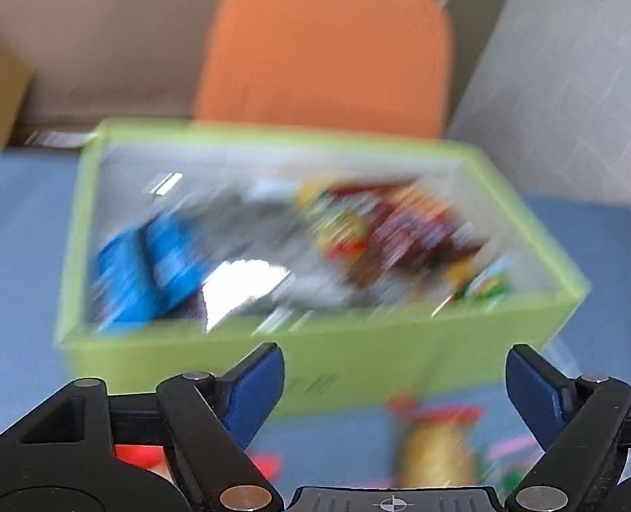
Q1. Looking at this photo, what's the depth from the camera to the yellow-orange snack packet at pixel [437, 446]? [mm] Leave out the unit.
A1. 253

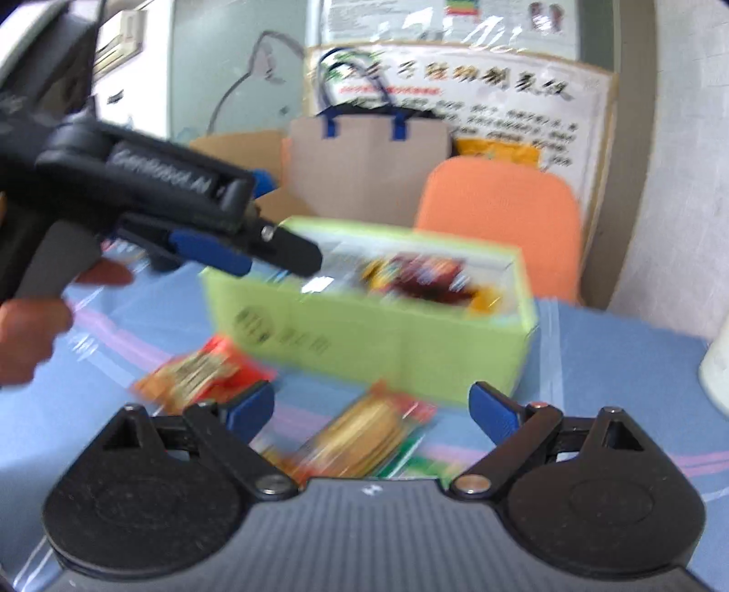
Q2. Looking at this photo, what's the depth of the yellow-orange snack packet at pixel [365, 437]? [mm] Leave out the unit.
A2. 215

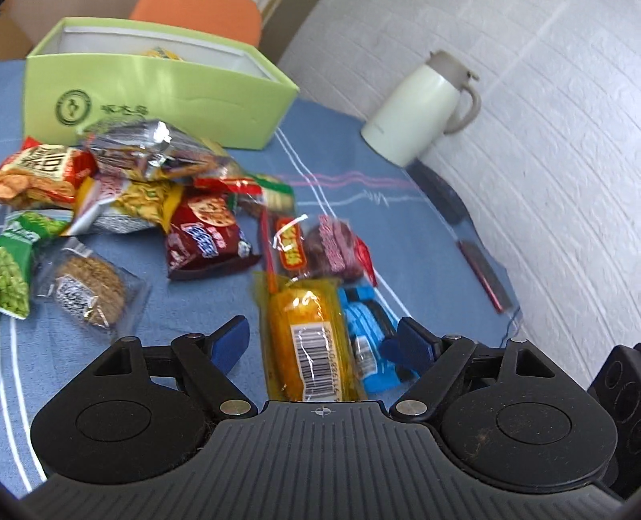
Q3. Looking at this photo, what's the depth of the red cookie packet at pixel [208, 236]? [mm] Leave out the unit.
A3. 189

